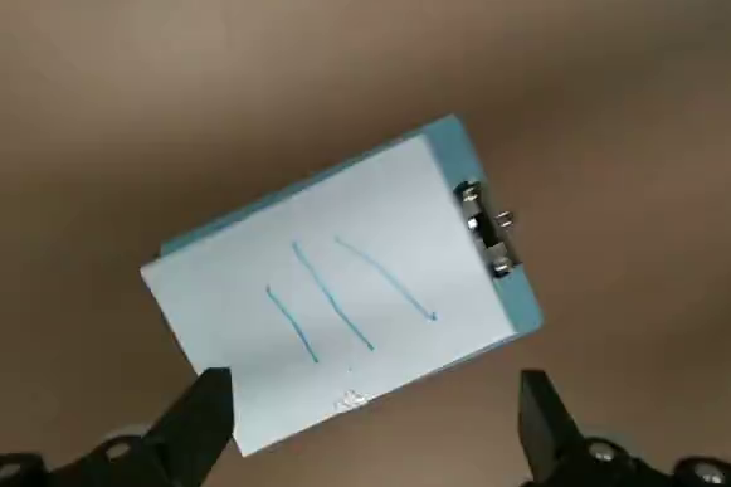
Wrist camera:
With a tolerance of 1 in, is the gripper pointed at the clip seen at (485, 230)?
no
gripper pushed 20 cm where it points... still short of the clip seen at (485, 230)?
yes
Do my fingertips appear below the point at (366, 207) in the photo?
yes
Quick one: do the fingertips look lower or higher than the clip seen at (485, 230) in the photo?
lower
